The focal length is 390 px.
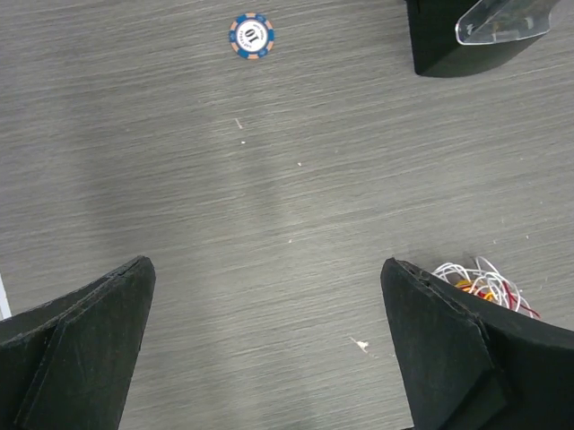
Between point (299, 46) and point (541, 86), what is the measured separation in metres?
0.239

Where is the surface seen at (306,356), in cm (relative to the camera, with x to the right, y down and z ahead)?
(1.9, 14.0, 38.2)

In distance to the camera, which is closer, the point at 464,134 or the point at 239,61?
the point at 239,61

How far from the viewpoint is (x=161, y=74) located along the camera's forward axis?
34.6 cm

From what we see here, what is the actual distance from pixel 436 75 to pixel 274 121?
0.513 ft

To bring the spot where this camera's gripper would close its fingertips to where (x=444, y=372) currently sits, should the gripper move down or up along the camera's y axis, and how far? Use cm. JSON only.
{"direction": "down", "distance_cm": 2.0}

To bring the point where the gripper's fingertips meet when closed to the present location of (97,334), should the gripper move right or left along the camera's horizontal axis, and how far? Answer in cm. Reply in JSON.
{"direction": "left", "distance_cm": 4.3}

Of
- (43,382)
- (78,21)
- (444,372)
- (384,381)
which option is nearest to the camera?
(43,382)

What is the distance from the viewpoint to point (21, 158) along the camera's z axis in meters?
0.343

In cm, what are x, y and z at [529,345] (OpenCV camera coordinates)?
(4.1, 2.2, 6.5)

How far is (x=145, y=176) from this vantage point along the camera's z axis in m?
0.354

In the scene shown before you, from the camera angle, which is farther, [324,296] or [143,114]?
[324,296]

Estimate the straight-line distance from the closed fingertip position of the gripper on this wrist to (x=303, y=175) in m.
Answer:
0.225

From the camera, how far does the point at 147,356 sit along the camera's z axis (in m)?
0.369

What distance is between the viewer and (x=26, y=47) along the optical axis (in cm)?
33.5

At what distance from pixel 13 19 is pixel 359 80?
1.020 feet

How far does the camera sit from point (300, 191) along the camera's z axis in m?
0.367

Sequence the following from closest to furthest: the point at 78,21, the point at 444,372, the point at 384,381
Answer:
the point at 444,372 < the point at 78,21 < the point at 384,381

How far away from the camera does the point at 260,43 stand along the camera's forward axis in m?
0.350

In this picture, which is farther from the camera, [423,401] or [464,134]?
[464,134]

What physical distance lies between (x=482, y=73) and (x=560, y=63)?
0.078 meters

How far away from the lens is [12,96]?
33.7 cm

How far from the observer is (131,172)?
0.352 metres

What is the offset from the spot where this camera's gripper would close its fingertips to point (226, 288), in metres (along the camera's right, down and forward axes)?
(-0.052, 0.051, 0.220)

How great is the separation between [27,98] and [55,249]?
137 millimetres

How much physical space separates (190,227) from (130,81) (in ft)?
0.466

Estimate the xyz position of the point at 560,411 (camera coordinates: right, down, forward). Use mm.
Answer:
(43, 31, 61)
